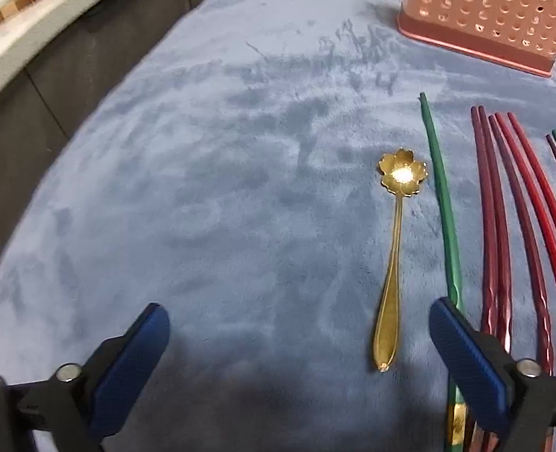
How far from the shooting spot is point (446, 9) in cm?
21.5

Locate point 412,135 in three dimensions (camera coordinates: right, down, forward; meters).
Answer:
(0.086, -0.057, 0.188)

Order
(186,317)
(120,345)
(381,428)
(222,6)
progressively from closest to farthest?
(120,345), (381,428), (186,317), (222,6)

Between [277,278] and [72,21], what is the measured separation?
18.85 inches

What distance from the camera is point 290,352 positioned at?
0.446ft

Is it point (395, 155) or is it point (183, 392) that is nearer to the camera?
point (183, 392)

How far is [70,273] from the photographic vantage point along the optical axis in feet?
0.507

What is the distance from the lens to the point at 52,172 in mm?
195

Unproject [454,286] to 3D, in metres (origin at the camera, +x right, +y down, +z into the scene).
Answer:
(0.086, 0.031, 0.140)

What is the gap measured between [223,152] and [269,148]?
27 millimetres

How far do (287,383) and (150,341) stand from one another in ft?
0.211

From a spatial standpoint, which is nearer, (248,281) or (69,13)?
(248,281)

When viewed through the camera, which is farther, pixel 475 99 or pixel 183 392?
pixel 475 99

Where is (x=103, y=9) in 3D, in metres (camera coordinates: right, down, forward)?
(-0.290, -0.341, 0.378)

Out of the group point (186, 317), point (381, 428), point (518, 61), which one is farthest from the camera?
point (518, 61)

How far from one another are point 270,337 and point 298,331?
1.3cm

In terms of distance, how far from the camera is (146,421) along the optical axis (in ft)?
0.402

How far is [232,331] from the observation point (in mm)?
142

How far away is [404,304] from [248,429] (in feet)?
0.301

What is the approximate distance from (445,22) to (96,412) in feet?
1.143

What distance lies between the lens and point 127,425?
0.121 meters

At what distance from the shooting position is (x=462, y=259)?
0.149 m

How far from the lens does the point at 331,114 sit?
0.199 meters
